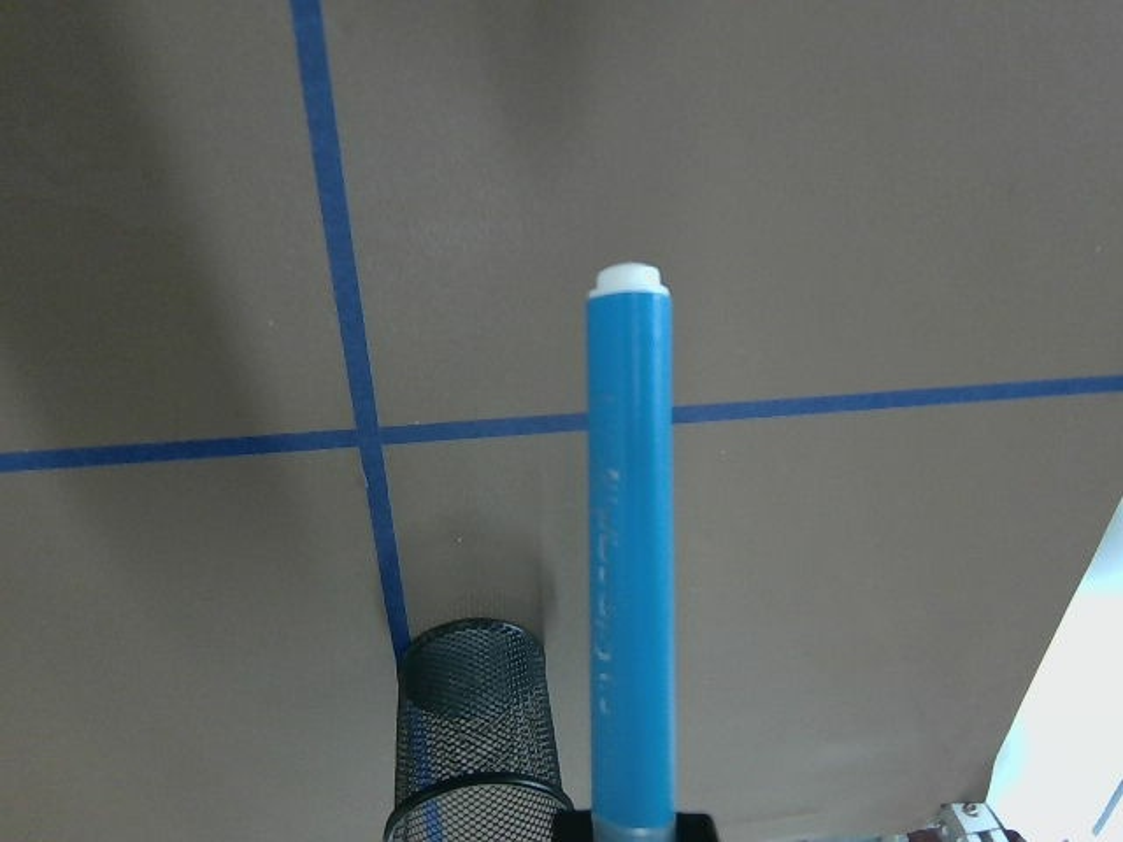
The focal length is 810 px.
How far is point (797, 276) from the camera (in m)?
0.351
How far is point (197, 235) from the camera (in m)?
0.310
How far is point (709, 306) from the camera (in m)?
0.353
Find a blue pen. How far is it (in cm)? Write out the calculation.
Pixel: (629, 302)
Opposite edges: (591, 553), (673, 552)
Size in pixels = √((673 - 591)² + (553 - 552)²) = 82 px
Physical size ≈ 1.3 cm
Distance = focal length × physical size / size in pixels = 810 × 1.3 / 82 = 12.8 cm
